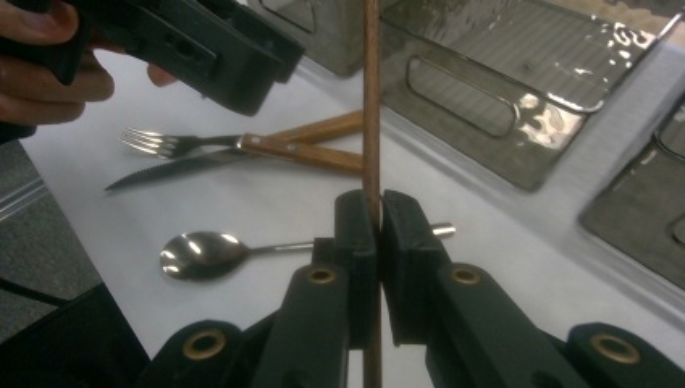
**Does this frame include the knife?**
yep

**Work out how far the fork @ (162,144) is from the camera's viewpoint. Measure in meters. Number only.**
0.282

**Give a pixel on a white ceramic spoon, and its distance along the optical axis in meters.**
not in this picture

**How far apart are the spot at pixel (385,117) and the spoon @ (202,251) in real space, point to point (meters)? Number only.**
0.177

